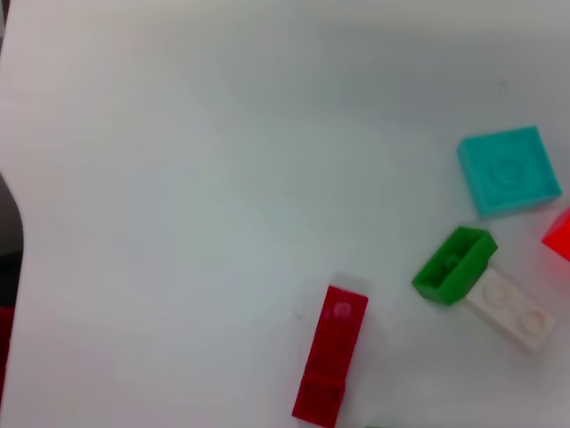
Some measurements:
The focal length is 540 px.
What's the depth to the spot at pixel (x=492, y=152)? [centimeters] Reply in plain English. About 22.4 cm from the camera.
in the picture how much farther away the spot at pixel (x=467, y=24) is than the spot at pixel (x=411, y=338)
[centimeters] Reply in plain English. Just about 4.9 cm.
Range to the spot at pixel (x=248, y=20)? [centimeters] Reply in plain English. Maybe 25.7 cm.
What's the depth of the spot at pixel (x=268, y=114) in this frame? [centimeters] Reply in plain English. It's roughly 24.0 cm from the lens.
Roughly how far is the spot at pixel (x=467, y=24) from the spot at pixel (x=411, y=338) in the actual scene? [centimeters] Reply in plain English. roughly 15.1 cm
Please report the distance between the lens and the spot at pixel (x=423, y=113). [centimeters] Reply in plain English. The spot at pixel (x=423, y=113) sits about 24.1 cm away.
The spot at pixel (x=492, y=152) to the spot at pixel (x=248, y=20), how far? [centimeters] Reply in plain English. About 12.7 cm apart.
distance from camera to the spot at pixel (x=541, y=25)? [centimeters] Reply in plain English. That's 25.8 cm.
